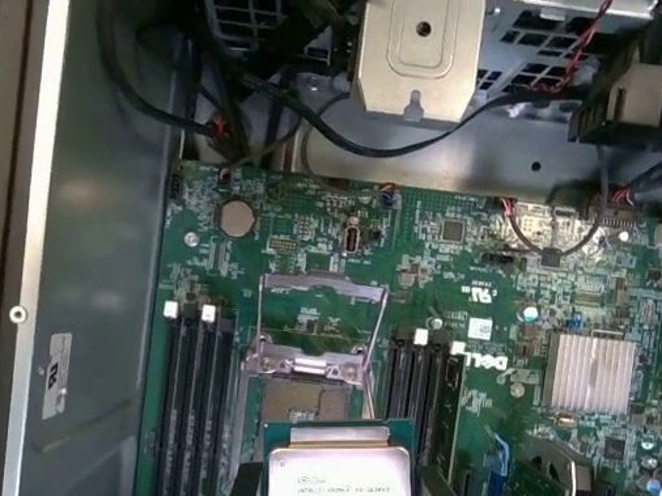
Input: From this photo, how wide is the silver heatsink located at x=590, y=367? Use cm. Answer in JSON.
Output: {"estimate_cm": 4.7}
Input: Can you tell how far the motherboard is from the camera? Use cm. Answer in JSON.
Output: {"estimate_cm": 29.3}
Input: From this vantage point, how far off is the silver heatsink located at x=590, y=367? Use cm. Answer in JSON.
Output: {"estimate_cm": 28.4}
